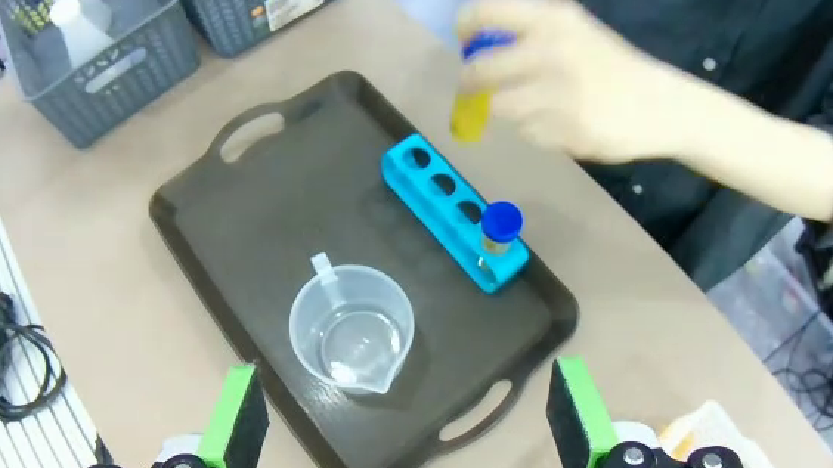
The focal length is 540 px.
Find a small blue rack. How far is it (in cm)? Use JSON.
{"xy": [420, 176], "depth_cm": 51.4}
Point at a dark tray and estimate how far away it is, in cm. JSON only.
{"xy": [242, 223], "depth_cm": 55.7}
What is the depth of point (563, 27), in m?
0.292
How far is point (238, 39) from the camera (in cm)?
63.3
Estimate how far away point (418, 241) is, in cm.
55.0
